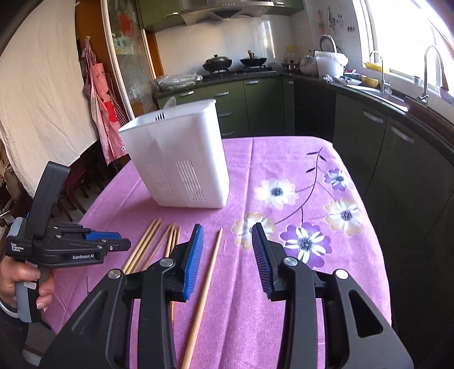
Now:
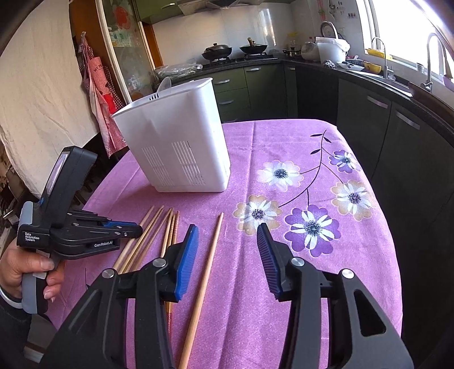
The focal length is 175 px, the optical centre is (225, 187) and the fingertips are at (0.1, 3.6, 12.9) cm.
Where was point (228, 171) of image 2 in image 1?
[227, 188]
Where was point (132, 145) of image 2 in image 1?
[136, 161]
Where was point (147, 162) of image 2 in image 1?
[150, 177]
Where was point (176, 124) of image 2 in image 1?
[180, 144]
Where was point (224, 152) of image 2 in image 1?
[224, 171]
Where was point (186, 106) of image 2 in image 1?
[191, 129]
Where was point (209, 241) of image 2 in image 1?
[210, 255]
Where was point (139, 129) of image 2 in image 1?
[144, 147]
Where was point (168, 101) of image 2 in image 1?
[174, 123]
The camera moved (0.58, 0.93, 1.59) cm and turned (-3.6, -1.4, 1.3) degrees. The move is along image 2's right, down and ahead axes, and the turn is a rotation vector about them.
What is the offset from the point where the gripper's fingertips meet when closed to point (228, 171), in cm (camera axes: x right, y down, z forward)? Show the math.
Match in image 1: (227, 188)
Lens distortion: small
Without the rotation = (227, 188) rotated by (3.6, 1.4, -1.3) degrees = (231, 177)
Disparity in y = 177 − 171 = 6 px, too small to triangulate
Estimated depth ≈ 27.5 cm
Right of the camera = (x − centre x) × depth / focal length = (228 − 225) × 27.5 / 175 = 0.5 cm
Down from the camera = (y − centre y) × depth / focal length = (171 − 187) × 27.5 / 175 = -2.5 cm
From the fingertips = (right, down, depth) − fingertips = (0.5, -2.5, 27.5) − (0.1, 3.6, 12.9) = (0.4, -6.1, 14.6) cm
Would closing now pinch that exact spot? no
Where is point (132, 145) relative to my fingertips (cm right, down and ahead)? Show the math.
Match in image 1: (136, 161)
Lens distortion: too large to triangulate
Estimated depth ≈ 22.5 cm
Right of the camera ≈ -13.6 cm
Down from the camera ≈ -6.1 cm
From the fingertips = (right, down, depth) − fingertips = (-13.6, -6.1, 22.5) − (0.1, 3.6, 12.9) = (-13.7, -9.7, 9.6) cm
Would closing now pinch that exact spot? no
